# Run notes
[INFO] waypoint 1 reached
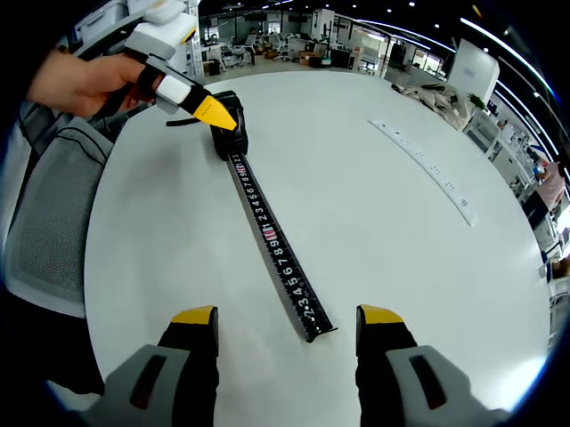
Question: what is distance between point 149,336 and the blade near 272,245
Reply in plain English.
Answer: 161 mm or so.

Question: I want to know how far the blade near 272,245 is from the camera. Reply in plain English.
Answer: Roughly 170 mm from the viewpoint.

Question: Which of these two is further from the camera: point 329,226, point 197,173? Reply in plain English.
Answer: Point 197,173 is the farther one.

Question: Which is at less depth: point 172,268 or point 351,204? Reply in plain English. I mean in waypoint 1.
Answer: Point 172,268 is nearer.

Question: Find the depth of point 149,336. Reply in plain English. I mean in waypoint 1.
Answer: Close to 119 mm.

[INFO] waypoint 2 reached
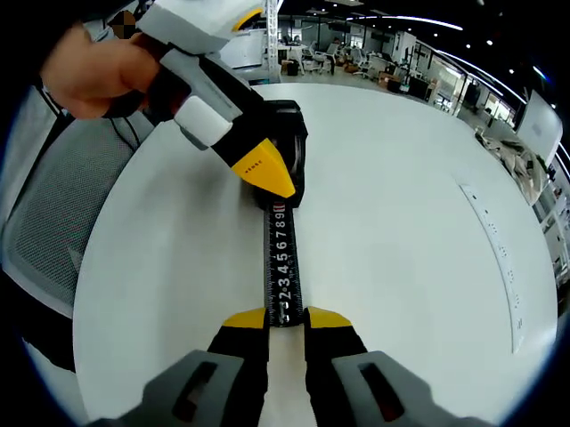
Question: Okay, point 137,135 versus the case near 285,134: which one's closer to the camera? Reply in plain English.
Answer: The case near 285,134, it seems.

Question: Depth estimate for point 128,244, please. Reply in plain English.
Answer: The camera is 153 mm from point 128,244.

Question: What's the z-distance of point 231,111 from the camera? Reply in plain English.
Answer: It's 94 mm away.

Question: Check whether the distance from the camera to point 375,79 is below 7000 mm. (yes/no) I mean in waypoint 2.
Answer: Yes

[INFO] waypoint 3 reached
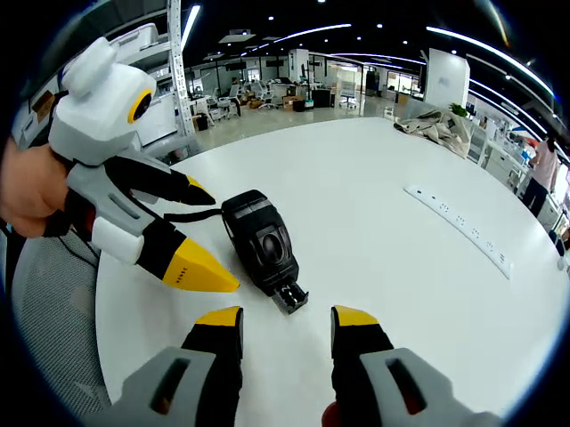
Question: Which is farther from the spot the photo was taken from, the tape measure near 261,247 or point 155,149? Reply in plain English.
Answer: Point 155,149, by depth.

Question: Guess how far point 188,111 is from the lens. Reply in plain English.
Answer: Looks like 717 mm.

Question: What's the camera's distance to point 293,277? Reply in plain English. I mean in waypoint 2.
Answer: Depth: 122 mm.

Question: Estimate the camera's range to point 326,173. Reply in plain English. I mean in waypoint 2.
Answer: Its depth is about 209 mm.

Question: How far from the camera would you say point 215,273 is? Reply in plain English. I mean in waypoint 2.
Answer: Approximately 142 mm.

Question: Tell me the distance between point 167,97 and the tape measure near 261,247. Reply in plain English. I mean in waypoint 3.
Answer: I'd say 1136 mm.

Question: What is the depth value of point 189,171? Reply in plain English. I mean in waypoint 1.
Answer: 235 mm from the camera.

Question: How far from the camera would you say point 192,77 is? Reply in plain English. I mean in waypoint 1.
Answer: Its depth is about 716 mm.

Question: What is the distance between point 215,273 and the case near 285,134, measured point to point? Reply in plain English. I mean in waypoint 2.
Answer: About 122 mm apart.

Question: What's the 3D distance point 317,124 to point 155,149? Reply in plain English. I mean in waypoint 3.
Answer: About 807 mm.

